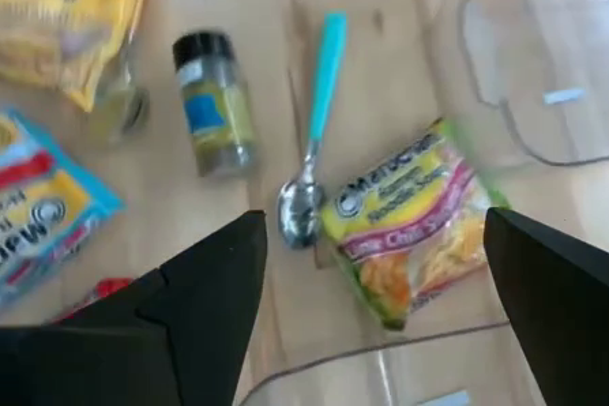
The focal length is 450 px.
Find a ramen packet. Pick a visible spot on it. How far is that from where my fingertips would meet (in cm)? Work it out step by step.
Where the fingertips would meet: at (387, 234), depth ≈ 10.9 cm
Ramen packet: at (408, 229), depth ≈ 30.5 cm
Forward = object depth - fingertip depth = 30.5 - 10.9 = 19.6 cm
Right of the fingertips ≈ 3.3 cm
Down from the fingertips ≈ 3.0 cm
Distance = √(forward² + right² + down²) = √(19.6² + 3.3² + 3.0²) = 20.1 cm
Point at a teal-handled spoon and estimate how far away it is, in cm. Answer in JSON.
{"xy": [316, 120], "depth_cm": 34.5}
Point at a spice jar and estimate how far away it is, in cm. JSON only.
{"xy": [211, 100], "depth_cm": 30.4}
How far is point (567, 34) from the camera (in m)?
0.406
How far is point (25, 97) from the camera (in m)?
0.332
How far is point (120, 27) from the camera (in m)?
0.327
